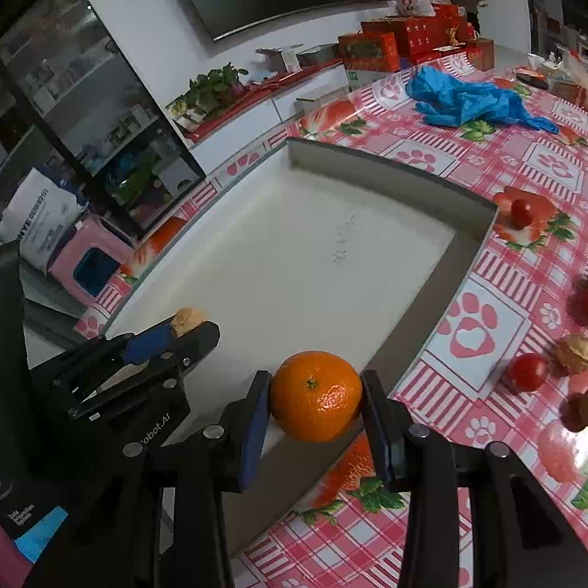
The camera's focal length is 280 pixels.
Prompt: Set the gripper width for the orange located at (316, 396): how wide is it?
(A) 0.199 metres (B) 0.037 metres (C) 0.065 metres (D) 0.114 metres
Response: (B) 0.037 metres

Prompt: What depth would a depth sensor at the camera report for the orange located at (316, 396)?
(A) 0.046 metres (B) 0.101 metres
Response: (B) 0.101 metres

